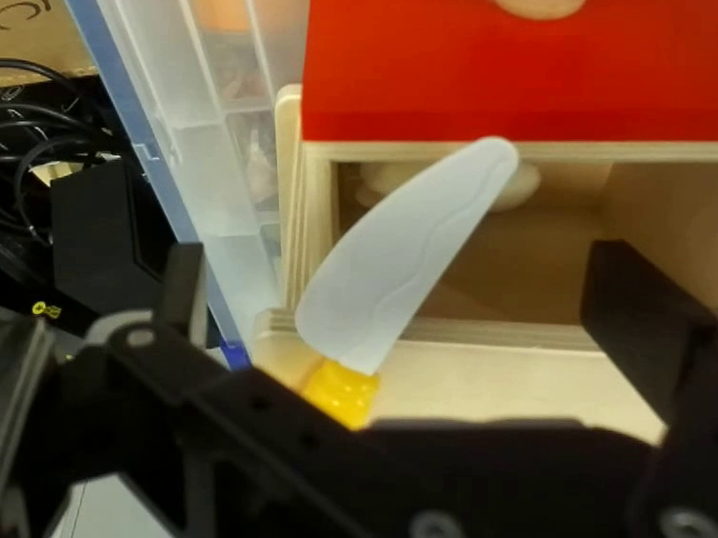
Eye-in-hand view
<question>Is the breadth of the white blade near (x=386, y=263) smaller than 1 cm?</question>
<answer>No</answer>
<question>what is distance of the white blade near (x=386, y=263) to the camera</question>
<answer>15.6 cm</answer>
